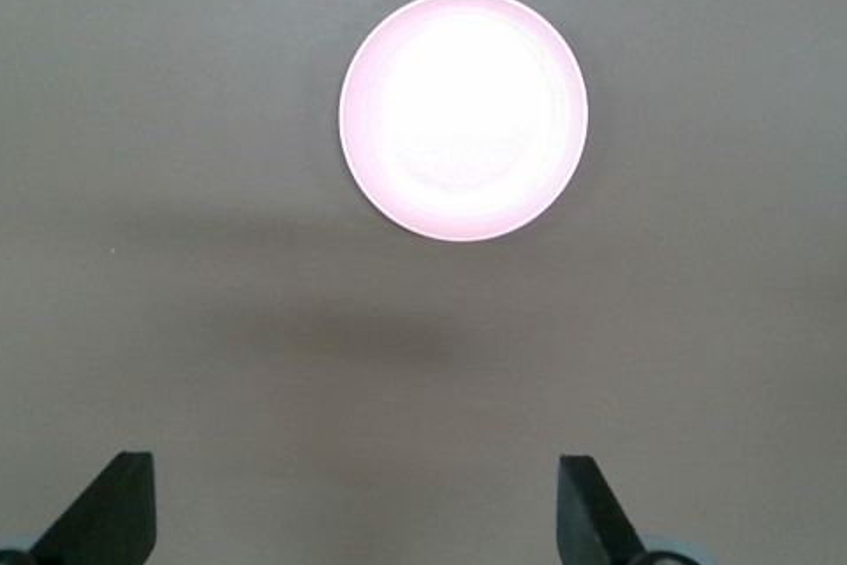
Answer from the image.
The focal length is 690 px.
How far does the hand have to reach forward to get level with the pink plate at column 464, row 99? 15.9 in
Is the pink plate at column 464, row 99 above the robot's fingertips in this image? yes
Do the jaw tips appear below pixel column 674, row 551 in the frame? no
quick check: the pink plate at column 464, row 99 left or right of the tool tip right
